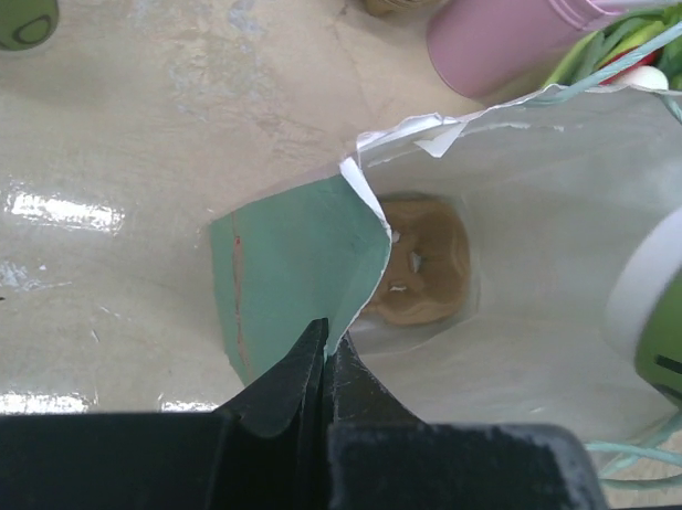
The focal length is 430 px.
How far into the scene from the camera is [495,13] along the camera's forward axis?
1.187ft

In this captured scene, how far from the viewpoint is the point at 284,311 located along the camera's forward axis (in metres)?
0.174

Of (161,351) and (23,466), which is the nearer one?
(23,466)

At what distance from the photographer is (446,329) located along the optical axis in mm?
360

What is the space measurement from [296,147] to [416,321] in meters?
0.183

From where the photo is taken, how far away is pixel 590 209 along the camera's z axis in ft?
0.828

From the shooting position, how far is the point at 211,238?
34.4 centimetres

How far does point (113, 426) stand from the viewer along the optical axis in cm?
3.3

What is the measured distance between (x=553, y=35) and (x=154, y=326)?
1.286ft

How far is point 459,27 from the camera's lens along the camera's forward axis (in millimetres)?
399

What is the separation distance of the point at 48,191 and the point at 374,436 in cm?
35.1

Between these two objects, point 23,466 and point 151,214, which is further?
point 151,214

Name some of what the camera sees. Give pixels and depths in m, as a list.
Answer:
- brown insert (422,266): 0.370 m

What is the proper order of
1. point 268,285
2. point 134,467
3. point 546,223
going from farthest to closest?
1. point 546,223
2. point 268,285
3. point 134,467

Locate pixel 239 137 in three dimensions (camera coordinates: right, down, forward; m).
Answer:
(-0.085, -0.098, 0.362)

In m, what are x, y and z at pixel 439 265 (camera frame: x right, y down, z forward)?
(0.084, 0.009, 0.366)

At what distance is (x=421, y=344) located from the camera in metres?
0.364

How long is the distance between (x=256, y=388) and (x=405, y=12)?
0.449 m
